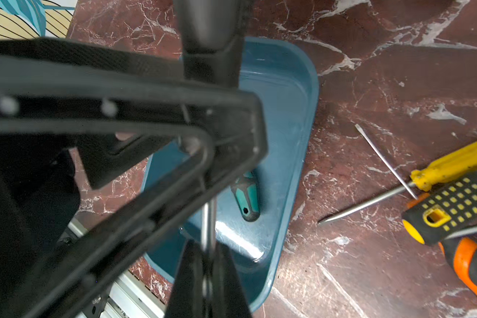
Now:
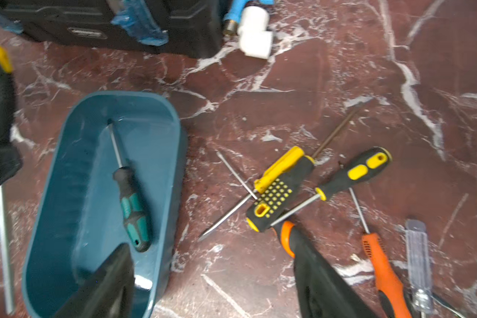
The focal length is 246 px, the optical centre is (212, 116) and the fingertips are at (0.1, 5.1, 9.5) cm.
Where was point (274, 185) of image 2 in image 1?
[459, 186]
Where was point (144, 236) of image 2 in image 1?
[254, 206]
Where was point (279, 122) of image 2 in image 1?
[465, 95]
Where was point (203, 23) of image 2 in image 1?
out of view
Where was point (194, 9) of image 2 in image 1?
out of view
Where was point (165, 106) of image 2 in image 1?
[297, 56]
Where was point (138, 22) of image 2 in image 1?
out of view
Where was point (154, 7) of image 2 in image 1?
out of view
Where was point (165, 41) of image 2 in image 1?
out of view
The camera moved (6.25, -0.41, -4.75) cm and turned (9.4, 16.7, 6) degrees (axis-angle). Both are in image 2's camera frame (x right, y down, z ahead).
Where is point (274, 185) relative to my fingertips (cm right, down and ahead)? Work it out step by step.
Same point in image 1: (459, 186)
Lens distortion: small
With the camera's turn undone = (459, 186) rotated by (-9.4, -16.7, -6) degrees = (359, 193)
Shift in x = 359 - 274 = 85 px
Pixels from centre = 359 - 212 = 147 px
Depth = (focal length * move right - pixels from centre * move ahead) / shift = (246 * 6.25 - 147 * (-4.75)) / 85 = (1537.5 - (-698.25)) / 85 = 2235.75 / 85 = 26.3 cm
Right of the camera: about 6.7 cm
Down from the camera: about 6.9 cm
Offset = (right, down, depth) - fingertips = (6.7, 6.9, 26.3) - (0.1, 5.1, 9.5) = (6.6, 1.8, 16.8) cm
Would the fingertips close on that exact spot? no
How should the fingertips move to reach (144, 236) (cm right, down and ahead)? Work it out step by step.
Same point in image 1: (254, 206)
Lens distortion: small
With the camera's turn undone = (254, 206) rotated by (-9.4, -16.7, -6) degrees = (194, 252)
Shift in x = 194 - 144 = 50 px
Pixels from centre = 194 - 212 = -18 px
Depth = (focal length * move right - pixels from centre * move ahead) / shift = (246 * 6.25 - (-18) * (-4.75)) / 50 = (1537.5 - 85.5) / 50 = 1452 / 50 = 29.0 cm
Right of the camera: about -8.0 cm
Down from the camera: about 13.2 cm
Offset = (right, down, depth) - fingertips = (-8.0, 13.2, 29.0) - (0.1, 5.1, 9.5) = (-8.1, 8.1, 19.5) cm
Would the fingertips close on that exact spot? no
